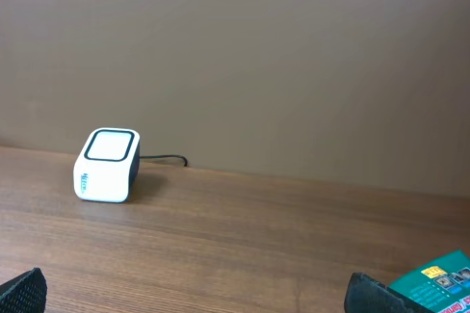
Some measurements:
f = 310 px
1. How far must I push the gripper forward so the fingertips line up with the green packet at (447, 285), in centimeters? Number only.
16.5
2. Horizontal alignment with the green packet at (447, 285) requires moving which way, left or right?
right
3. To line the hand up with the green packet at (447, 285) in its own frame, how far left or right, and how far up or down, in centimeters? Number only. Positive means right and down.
(25.1, 16.1)
